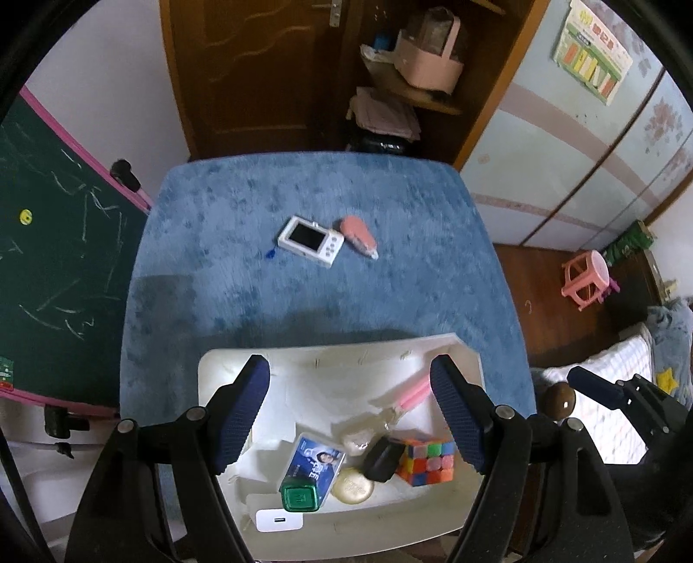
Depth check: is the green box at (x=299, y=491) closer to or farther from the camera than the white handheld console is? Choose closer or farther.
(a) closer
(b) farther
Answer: (a)
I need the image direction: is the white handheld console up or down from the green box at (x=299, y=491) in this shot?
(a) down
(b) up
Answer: (b)
